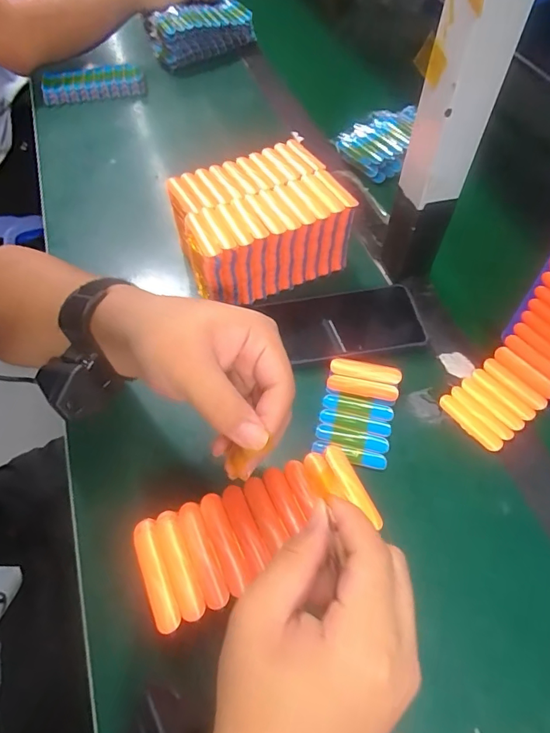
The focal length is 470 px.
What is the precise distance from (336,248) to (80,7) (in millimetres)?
611

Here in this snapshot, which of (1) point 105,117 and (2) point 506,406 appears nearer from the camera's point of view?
(2) point 506,406

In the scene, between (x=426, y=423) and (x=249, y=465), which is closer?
(x=249, y=465)

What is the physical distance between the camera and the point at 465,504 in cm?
37.3

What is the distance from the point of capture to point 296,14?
107.7 centimetres

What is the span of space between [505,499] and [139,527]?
0.923ft

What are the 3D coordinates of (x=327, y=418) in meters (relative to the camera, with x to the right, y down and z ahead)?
(0.047, 0.046, 0.418)

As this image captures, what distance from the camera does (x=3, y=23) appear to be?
26.84 inches

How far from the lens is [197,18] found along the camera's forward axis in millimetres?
767

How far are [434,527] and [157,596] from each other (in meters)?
0.211

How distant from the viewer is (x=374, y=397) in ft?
1.395

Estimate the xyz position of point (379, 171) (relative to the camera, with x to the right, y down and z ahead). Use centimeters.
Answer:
(13.6, -25.4, 61.1)

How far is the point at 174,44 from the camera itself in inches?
29.73

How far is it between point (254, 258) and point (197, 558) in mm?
262

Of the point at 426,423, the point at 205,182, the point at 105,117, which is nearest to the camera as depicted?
the point at 426,423

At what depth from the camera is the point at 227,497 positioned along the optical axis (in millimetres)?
328

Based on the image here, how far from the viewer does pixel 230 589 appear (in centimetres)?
29.1

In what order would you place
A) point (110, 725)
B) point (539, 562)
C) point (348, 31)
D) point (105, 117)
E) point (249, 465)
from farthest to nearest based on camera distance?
point (348, 31), point (105, 117), point (539, 562), point (110, 725), point (249, 465)

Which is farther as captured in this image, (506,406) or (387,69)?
(387,69)

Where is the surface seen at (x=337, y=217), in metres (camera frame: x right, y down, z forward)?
(0.059, -0.142, 0.447)

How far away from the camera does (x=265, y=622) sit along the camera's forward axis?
199 millimetres

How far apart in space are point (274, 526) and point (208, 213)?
0.287 metres

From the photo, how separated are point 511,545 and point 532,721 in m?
0.108
